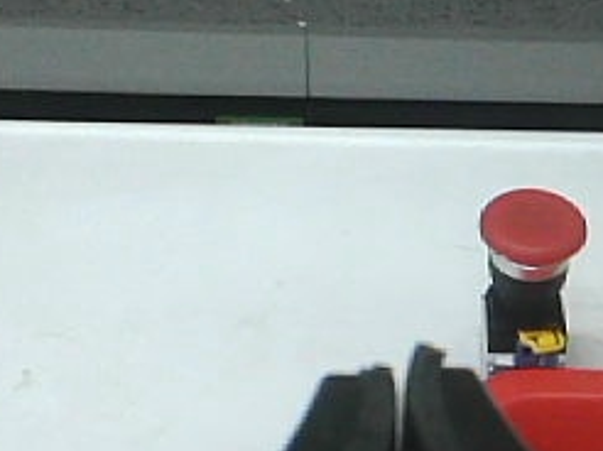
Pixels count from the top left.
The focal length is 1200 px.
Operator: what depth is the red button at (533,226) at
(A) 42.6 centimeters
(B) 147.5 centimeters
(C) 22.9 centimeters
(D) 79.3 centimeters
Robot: A
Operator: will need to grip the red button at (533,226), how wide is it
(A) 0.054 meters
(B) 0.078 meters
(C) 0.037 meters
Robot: C
